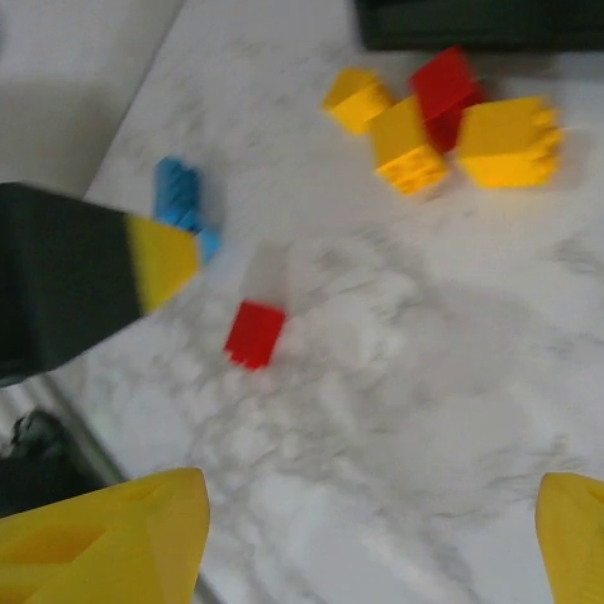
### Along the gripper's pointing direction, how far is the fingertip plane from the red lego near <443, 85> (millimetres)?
230 mm.

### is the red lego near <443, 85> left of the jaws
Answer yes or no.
No.

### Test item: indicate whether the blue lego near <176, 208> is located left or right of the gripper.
Left.

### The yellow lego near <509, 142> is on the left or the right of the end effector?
Right.

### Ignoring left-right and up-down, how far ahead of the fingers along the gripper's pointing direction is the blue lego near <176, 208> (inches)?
13.0 in.

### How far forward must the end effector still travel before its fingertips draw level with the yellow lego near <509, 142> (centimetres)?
18.1 cm.

